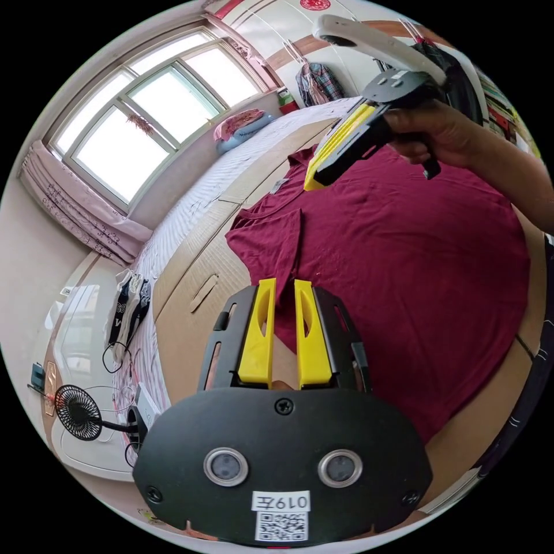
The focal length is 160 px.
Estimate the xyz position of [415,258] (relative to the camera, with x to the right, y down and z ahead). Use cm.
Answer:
(21.6, -3.5, 20.4)

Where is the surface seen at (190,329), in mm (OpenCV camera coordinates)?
(-262, 143, 424)

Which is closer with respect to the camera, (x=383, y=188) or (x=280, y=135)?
(x=383, y=188)

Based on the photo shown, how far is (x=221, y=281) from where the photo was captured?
1.446 ft

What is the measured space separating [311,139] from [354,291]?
0.81 meters

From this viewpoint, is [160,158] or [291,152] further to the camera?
[160,158]

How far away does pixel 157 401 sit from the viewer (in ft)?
1.25

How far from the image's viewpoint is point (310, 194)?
0.40 metres

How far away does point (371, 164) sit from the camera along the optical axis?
13.15 inches

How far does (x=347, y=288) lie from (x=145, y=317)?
1030 millimetres

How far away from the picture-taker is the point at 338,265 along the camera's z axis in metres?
0.27

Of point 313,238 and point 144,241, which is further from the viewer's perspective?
point 144,241

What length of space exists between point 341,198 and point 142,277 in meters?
1.26

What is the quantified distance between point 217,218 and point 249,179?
26.6cm

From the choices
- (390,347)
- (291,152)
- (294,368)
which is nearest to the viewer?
(390,347)

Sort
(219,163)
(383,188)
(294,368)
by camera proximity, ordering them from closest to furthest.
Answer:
(294,368), (383,188), (219,163)

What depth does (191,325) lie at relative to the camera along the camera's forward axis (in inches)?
16.81

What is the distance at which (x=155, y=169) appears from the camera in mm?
1826

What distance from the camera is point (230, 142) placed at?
5.719 ft

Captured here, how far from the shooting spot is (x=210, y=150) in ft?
6.74

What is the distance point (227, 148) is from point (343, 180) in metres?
2.50

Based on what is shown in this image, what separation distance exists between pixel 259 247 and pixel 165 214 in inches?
105.84

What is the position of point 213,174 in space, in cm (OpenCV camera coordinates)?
(-74.2, -119.3, 151.7)
